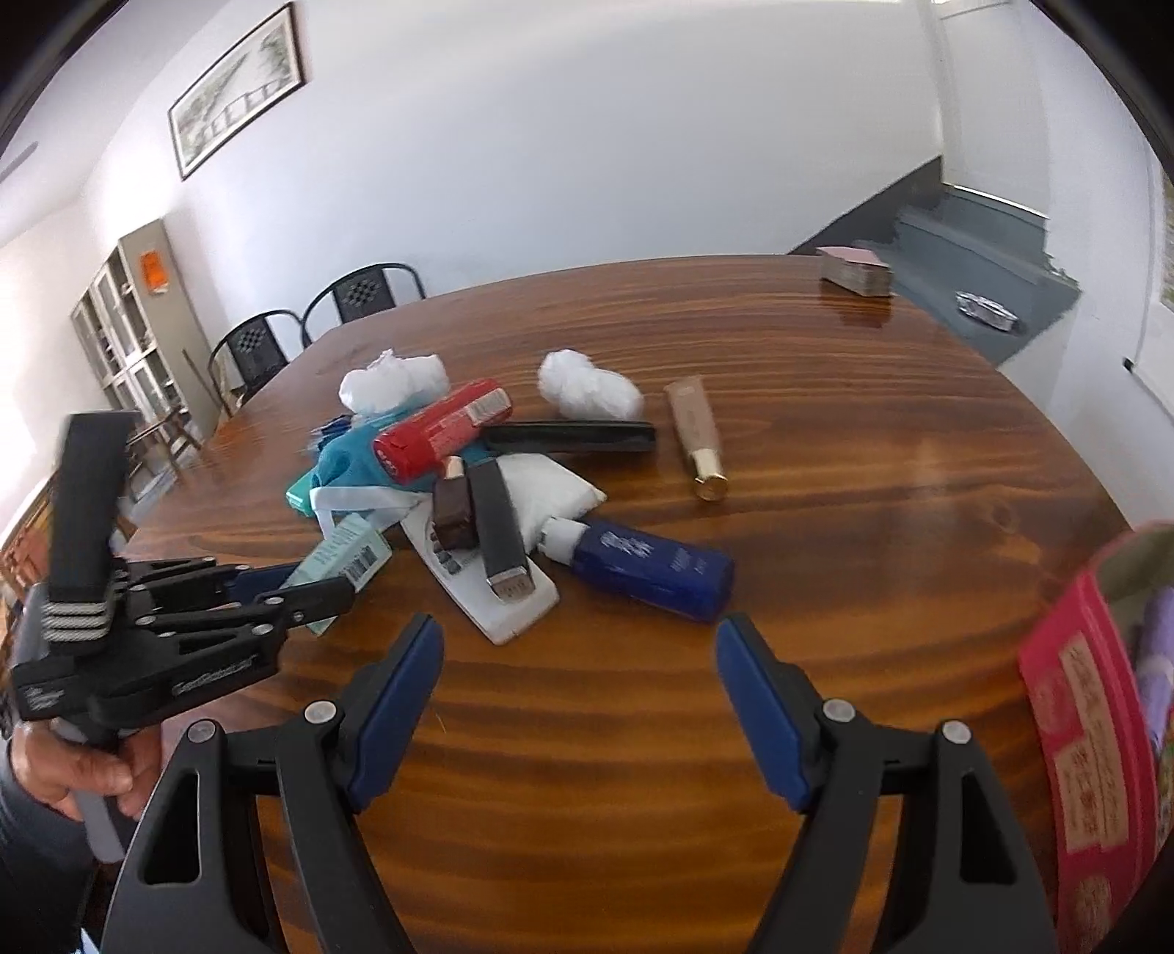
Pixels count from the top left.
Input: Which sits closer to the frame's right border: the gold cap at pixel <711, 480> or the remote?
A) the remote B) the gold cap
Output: B
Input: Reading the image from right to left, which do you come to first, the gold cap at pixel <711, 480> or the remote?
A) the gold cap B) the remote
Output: A
